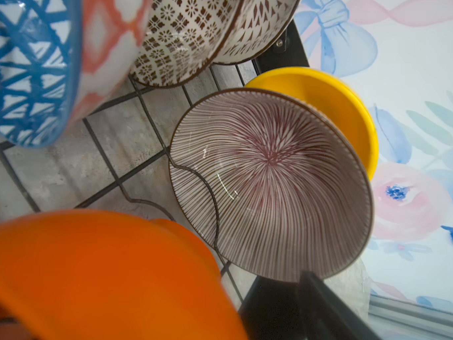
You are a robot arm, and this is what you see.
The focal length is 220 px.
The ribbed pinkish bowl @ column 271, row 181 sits 9 centimetres from the gripper's fingertips.
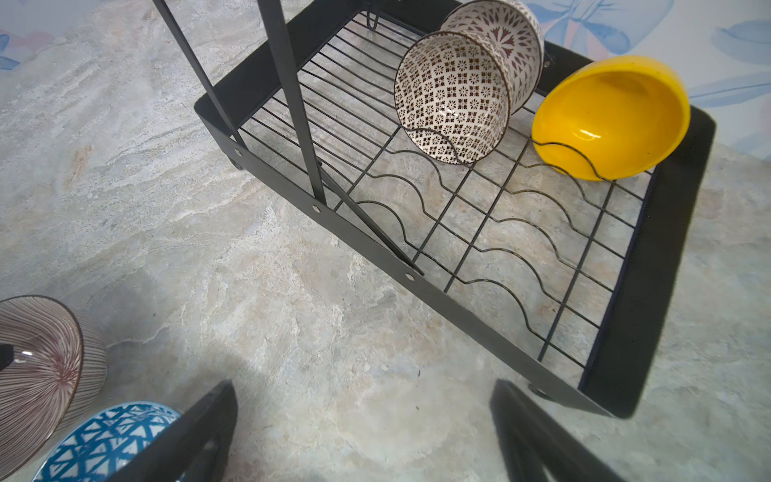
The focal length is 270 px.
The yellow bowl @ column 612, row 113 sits 34 centimetres from the gripper's fingertips.
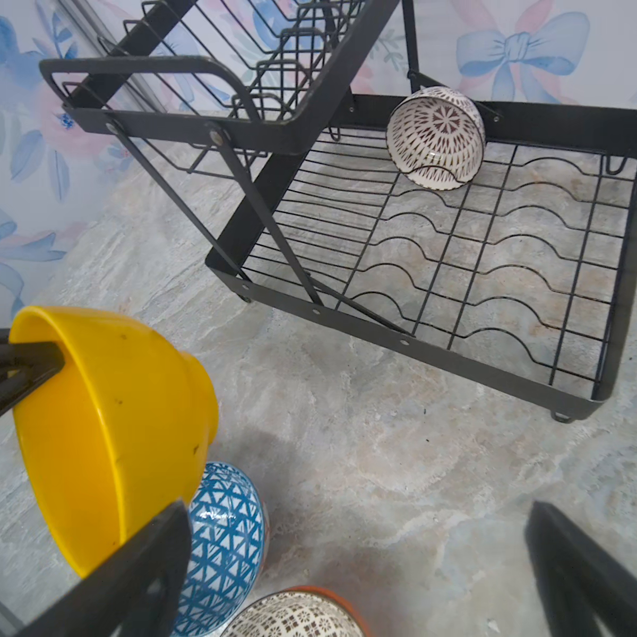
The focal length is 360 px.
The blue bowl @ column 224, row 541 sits 23 centimetres from the gripper's fingertips.
